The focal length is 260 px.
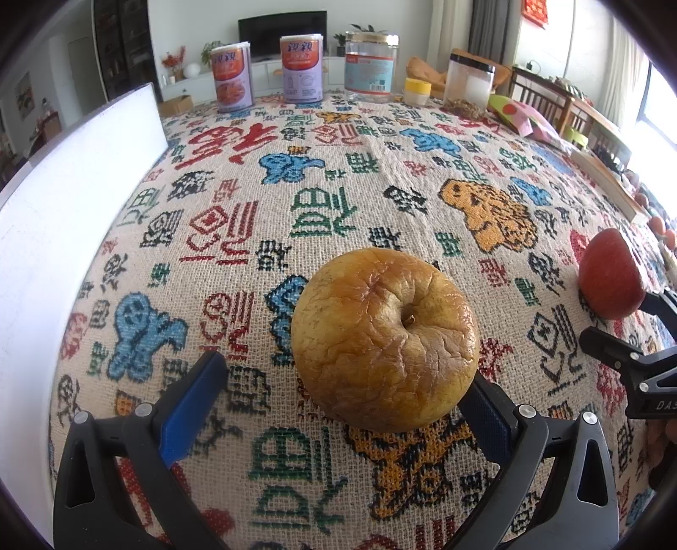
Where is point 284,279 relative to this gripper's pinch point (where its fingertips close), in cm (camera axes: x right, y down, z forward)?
(-2.7, -3.5, 0.7)

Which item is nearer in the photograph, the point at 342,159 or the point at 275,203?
the point at 275,203

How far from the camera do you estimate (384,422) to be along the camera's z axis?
6.4 cm

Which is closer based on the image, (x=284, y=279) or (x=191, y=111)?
(x=284, y=279)

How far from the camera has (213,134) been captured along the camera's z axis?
26.8cm

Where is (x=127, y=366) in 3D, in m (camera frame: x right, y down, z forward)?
(-0.111, 0.046, 0.101)

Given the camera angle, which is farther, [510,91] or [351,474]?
[510,91]

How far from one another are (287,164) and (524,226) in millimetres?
209

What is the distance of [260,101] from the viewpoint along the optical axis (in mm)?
356

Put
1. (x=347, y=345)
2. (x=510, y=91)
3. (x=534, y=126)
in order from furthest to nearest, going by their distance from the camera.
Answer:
(x=510, y=91)
(x=534, y=126)
(x=347, y=345)

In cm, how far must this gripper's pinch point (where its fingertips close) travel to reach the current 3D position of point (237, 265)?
7.2

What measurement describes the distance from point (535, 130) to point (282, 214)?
0.487 metres

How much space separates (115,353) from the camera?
4.10 inches

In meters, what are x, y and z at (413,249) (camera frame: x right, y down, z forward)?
(0.046, -0.018, 0.148)

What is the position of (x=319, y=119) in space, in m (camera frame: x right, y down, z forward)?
(-0.020, -0.204, 0.286)

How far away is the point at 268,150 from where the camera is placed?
230 millimetres

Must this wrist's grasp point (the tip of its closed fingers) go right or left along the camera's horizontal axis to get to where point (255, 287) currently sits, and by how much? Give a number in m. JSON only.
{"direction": "left", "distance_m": 0.041}

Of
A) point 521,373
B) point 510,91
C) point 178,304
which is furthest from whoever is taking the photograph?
point 510,91

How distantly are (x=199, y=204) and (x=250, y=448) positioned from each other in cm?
17.2

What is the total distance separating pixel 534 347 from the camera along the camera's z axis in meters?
0.111

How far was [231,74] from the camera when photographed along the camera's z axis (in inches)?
10.89

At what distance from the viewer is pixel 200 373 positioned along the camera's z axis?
81mm

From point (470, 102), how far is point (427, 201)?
1.090ft

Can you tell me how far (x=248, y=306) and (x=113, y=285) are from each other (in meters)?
0.108

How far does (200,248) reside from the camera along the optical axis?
0.494 ft

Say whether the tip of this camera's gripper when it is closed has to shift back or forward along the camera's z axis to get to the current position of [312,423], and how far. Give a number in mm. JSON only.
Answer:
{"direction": "back", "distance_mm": 36}

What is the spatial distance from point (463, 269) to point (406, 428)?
108 mm
